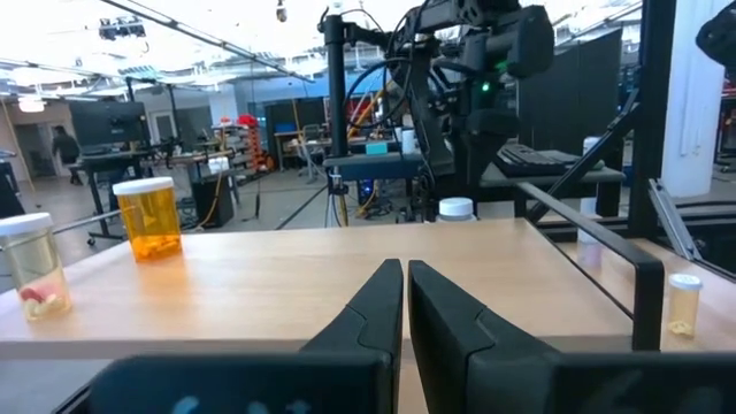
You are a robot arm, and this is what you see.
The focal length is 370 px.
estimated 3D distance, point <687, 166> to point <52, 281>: 4.592 m
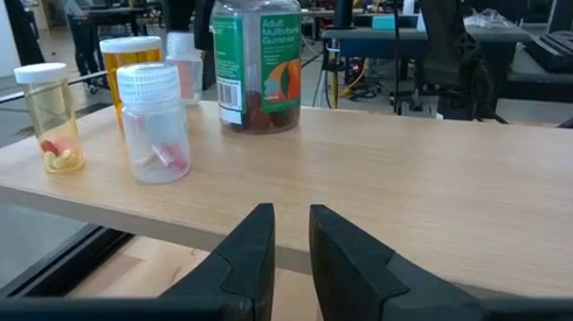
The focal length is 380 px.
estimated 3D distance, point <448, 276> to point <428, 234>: 0.026 m
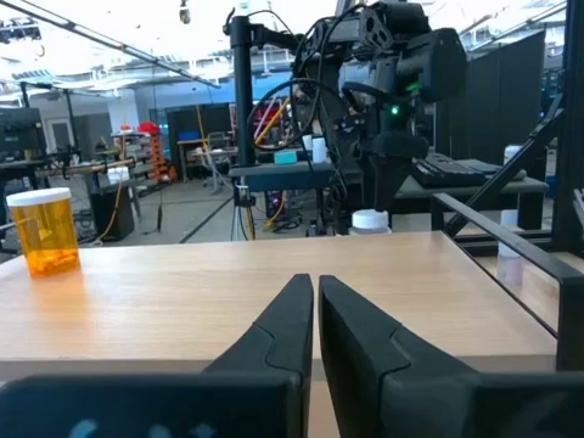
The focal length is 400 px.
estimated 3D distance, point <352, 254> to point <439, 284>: 0.079 m
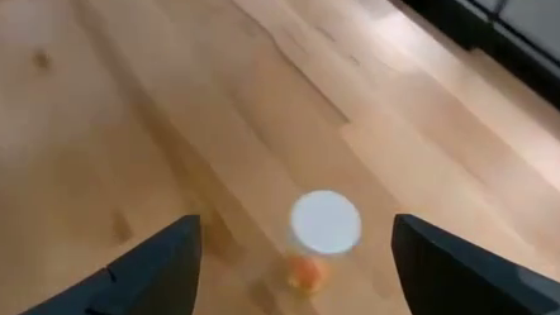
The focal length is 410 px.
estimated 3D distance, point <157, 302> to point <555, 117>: 0.286 m
